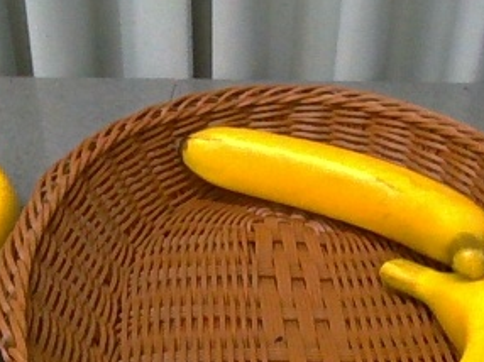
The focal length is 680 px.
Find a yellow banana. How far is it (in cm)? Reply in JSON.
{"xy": [361, 190], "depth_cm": 36.7}
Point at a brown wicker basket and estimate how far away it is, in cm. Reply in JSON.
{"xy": [207, 342], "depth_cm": 31.2}
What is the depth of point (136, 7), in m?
0.623
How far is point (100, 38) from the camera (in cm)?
65.7
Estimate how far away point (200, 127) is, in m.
0.414
